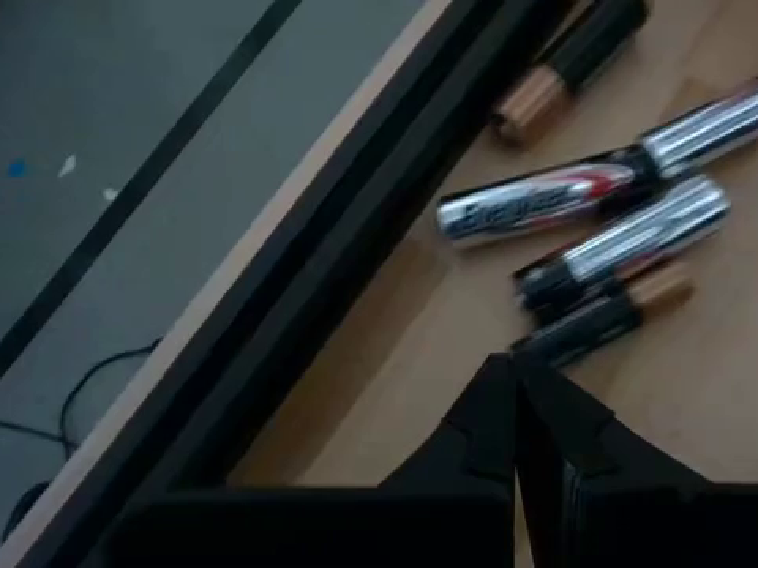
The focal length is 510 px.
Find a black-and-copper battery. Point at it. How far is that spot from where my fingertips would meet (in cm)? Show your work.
Where the fingertips would meet: at (503, 377), depth ≈ 11.0 cm
Black-and-copper battery: at (640, 298), depth ≈ 11.3 cm
Ahead = object depth - fingertip depth = 11.3 - 11.0 = 0.3 cm
Right of the fingertips ≈ 3.0 cm
Down from the fingertips ≈ -1.7 cm
Straight-line distance = √(ahead² + right² + down²) = √(0.3² + 3.0² + (-1.7)²) = 3.5 cm
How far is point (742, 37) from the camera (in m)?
0.13
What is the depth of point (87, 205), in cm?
125.7
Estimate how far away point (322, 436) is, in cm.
12.5
